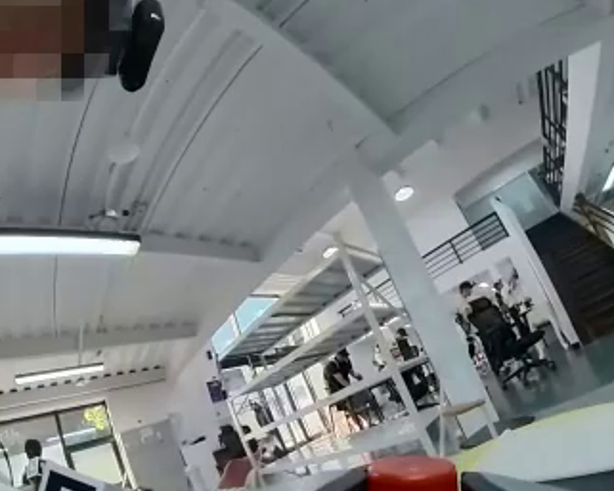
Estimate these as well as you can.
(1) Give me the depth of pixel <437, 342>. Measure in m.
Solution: I'd estimate 1.769 m.
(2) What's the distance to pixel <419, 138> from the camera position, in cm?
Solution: Around 225.2 cm.
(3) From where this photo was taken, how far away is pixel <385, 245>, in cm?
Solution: About 223.1 cm.
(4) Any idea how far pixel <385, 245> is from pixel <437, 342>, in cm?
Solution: Just about 85.9 cm.
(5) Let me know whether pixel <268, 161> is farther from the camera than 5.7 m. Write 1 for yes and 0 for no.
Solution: 0
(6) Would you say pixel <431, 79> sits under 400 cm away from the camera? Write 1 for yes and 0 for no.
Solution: 1
